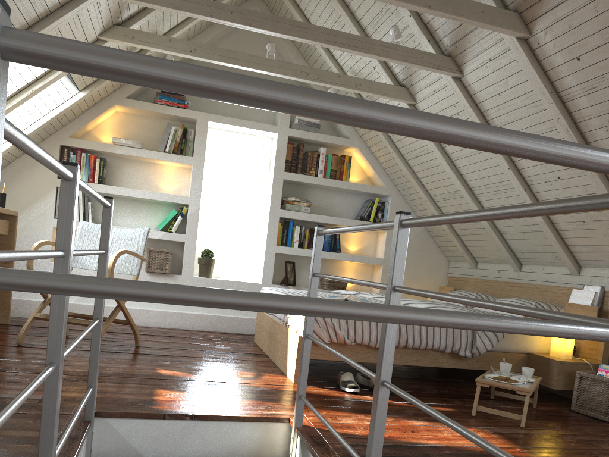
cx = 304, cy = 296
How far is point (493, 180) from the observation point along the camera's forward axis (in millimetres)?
3593

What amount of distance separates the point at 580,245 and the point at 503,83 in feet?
3.82

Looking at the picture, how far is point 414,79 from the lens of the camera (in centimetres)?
351

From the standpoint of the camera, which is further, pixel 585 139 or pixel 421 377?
pixel 421 377

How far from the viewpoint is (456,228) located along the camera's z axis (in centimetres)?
452

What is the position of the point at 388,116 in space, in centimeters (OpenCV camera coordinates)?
(7, -15, 44)

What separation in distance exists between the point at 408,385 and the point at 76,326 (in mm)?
2494

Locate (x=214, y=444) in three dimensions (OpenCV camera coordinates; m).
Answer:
(-0.38, 0.62, 2.18)

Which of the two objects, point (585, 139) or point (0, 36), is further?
point (585, 139)

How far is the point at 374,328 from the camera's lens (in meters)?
2.94

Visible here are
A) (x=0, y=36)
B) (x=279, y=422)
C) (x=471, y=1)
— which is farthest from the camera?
(x=471, y=1)

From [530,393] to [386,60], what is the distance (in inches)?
78.0

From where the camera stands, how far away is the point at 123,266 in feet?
11.2

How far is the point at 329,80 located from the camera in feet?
11.5

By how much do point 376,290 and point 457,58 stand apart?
2384 millimetres

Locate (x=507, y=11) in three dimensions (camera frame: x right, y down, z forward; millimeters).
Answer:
(957, -1349, 2473)

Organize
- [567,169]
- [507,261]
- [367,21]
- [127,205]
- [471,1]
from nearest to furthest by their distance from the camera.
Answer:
[471,1], [567,169], [367,21], [507,261], [127,205]

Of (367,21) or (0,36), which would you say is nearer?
(0,36)

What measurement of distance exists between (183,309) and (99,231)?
118 centimetres

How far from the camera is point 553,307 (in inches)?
135

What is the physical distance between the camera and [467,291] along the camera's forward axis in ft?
13.9

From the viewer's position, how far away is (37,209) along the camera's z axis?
13.6 ft

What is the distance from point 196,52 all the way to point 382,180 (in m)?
2.16
